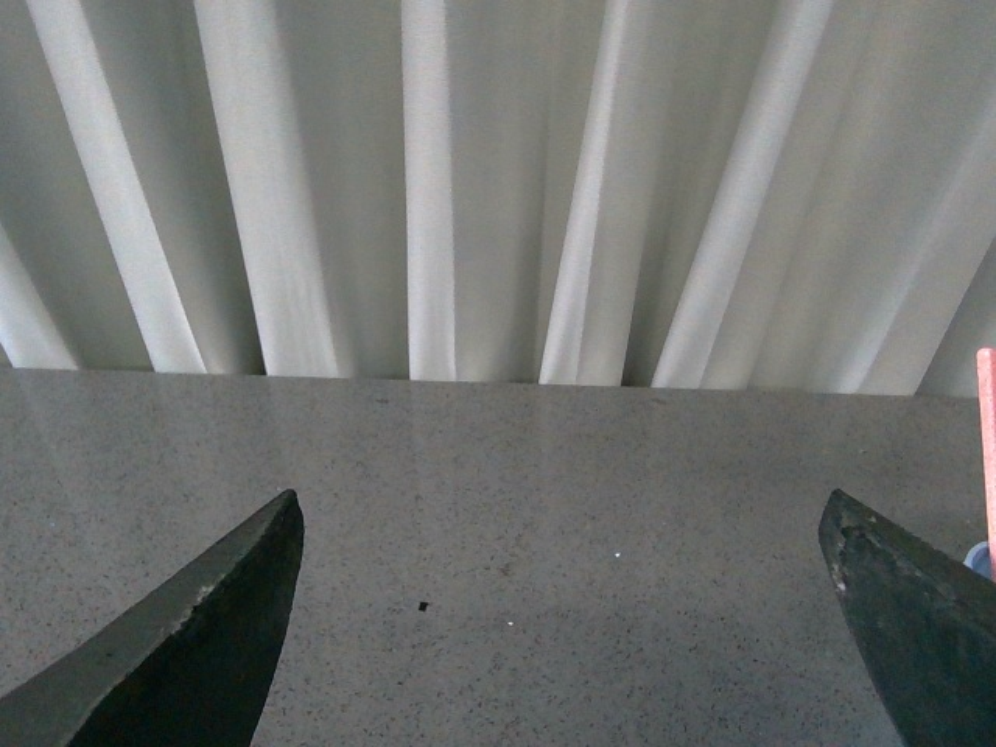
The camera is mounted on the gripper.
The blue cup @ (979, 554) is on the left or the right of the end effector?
Right.

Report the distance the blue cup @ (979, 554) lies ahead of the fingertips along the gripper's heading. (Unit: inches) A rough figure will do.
7 in.

